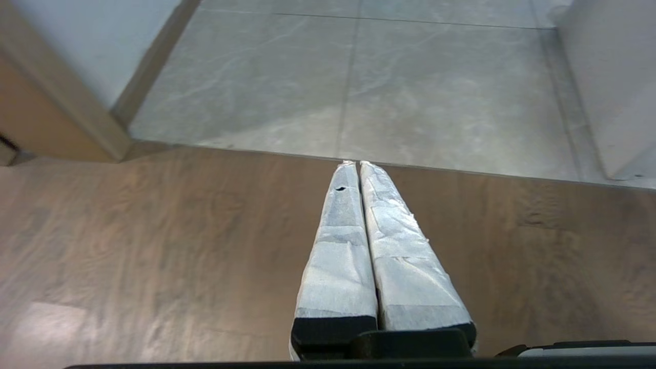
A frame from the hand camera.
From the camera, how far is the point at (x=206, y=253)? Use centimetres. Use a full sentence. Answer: Seen from the camera, the point at (x=206, y=253) lies at a depth of 75 cm.
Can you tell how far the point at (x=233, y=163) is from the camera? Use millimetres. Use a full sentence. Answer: The camera sees the point at (x=233, y=163) at a depth of 865 mm.
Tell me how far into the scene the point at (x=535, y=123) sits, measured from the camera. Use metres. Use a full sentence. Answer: The point at (x=535, y=123) is at a depth of 0.90 m.
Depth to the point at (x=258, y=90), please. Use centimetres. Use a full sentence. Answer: The distance from the camera to the point at (x=258, y=90) is 99 cm.
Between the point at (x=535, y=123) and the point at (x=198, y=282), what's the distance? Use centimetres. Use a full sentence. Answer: The real-world distance between the point at (x=535, y=123) and the point at (x=198, y=282) is approximately 94 cm.
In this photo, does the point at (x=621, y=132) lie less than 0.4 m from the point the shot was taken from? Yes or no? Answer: no
